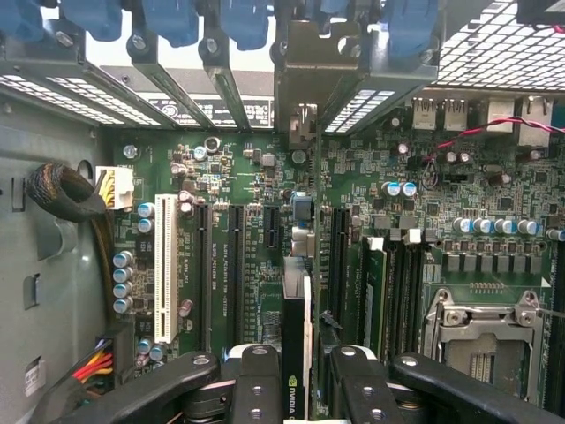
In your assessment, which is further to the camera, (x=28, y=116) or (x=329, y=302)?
(x=329, y=302)

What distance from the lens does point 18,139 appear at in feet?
0.46

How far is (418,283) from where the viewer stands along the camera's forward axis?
0.692 ft

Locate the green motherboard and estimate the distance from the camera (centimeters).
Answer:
(423, 213), 21.2 centimeters

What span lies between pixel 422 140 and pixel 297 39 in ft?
0.46

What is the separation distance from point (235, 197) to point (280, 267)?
5.0 centimetres

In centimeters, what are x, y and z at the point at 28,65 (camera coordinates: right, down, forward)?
(-7.4, -4.4, 10.0)

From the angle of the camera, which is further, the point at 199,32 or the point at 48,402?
the point at 48,402

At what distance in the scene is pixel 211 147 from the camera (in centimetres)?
20.7

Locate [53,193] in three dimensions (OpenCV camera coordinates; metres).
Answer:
(-0.095, -0.010, 0.144)

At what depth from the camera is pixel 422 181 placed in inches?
8.29

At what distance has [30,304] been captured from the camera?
0.494ft

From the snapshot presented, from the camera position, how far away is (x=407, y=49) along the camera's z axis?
0.09 m

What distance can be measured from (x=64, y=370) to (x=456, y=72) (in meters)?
0.24

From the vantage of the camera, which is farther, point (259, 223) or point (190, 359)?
point (259, 223)

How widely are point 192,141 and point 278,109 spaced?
3.05 inches

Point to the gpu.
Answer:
(297,344)

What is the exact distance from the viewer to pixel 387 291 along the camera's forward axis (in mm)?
211

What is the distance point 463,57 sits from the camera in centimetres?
13.5
